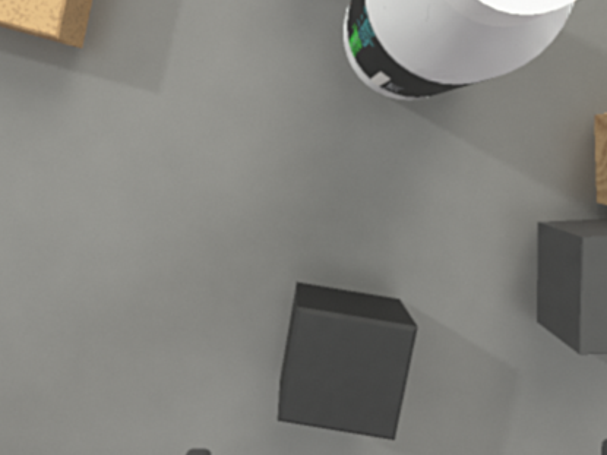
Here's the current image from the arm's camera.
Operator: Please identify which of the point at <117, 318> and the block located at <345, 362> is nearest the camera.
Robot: block located at <345, 362>
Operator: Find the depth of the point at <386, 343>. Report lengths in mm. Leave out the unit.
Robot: 203
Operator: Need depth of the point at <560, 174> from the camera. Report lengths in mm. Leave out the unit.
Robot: 234
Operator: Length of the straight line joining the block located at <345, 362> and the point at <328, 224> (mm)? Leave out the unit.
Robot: 54
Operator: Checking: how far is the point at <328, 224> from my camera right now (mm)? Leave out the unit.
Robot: 236
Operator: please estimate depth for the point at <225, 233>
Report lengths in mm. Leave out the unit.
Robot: 235
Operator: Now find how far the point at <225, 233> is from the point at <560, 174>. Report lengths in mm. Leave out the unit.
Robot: 120
